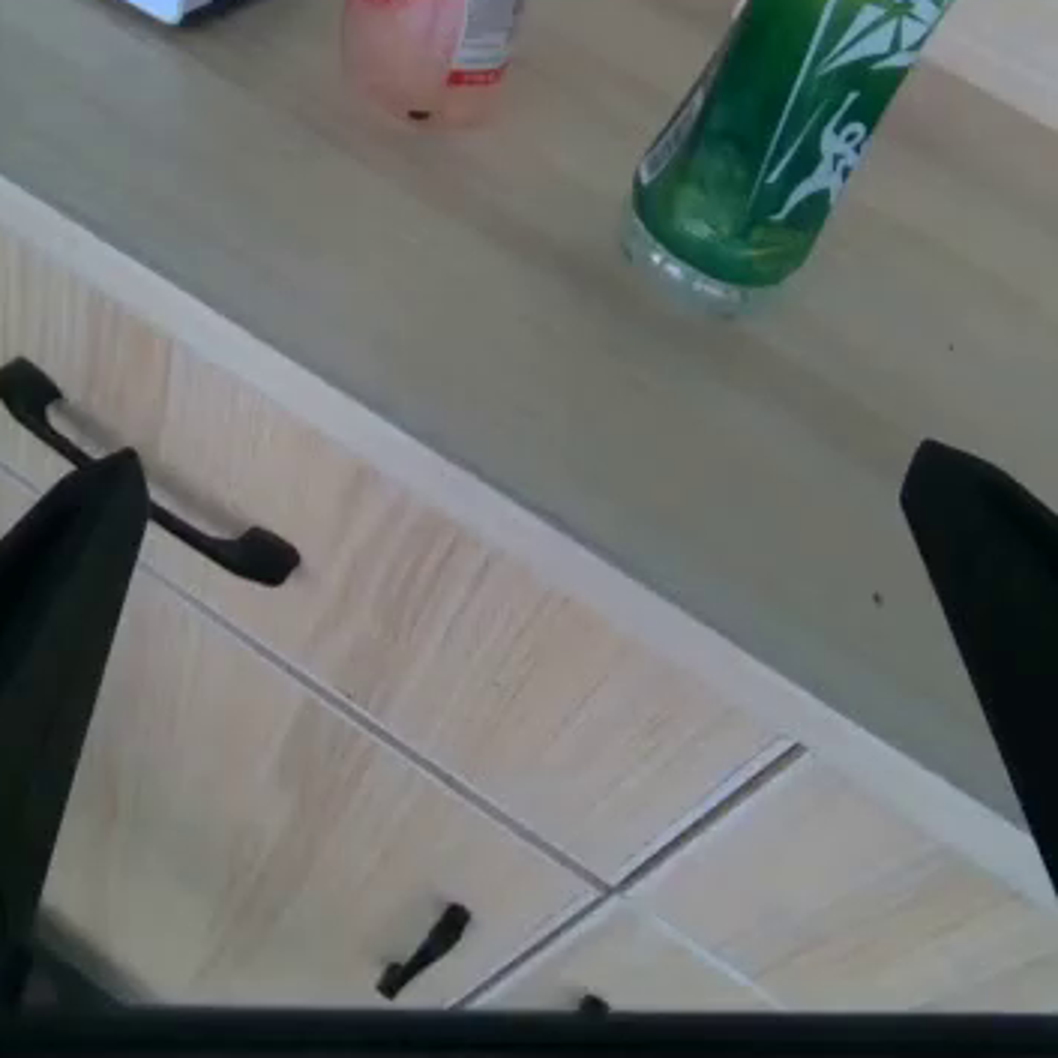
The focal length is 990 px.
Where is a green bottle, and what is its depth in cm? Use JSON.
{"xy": [753, 154], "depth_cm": 31.1}
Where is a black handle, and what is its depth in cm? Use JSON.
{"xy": [256, 552], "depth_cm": 35.0}
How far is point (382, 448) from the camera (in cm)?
30.1
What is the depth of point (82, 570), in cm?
10.5
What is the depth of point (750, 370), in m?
0.355
